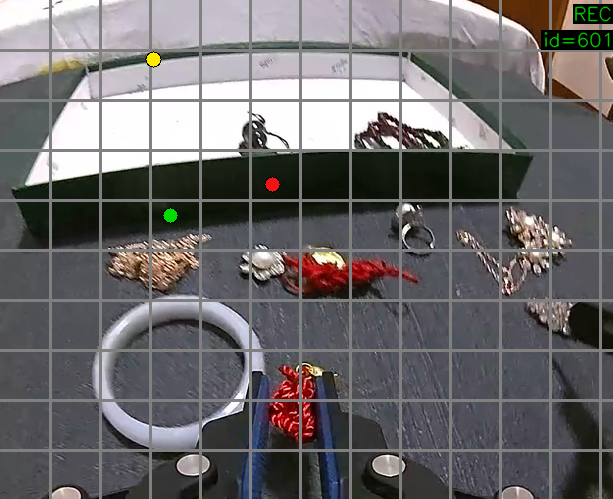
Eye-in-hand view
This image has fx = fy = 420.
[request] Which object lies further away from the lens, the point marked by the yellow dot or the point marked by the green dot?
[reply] The point marked by the yellow dot sits farther back.
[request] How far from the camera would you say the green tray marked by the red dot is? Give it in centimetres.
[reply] 22 cm, roughly.
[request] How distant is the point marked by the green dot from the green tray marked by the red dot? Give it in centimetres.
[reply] Roughly 6 cm.
